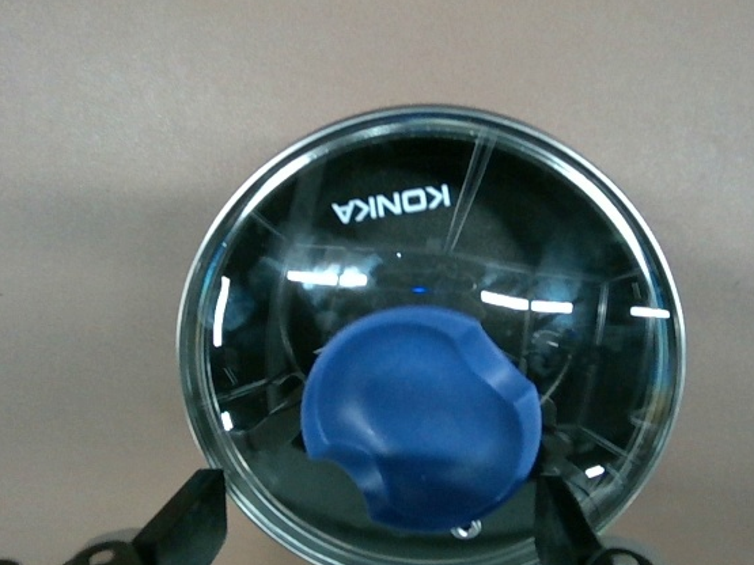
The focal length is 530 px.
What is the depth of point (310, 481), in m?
0.198
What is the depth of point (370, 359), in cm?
13.4
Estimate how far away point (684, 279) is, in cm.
25.2
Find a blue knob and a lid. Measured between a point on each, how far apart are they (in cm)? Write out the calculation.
Blue knob: pixel (417, 406), depth ≈ 13.4 cm
Lid: pixel (457, 211), depth ≈ 17.7 cm
Offset in the image plane ≈ 5.9 cm
Depth offset = 17.7 - 13.4 = 4.3 cm
Distance = √(offset in the image plane² + depth offset²) = √(5.9² + 4.3²) = 7.3 cm
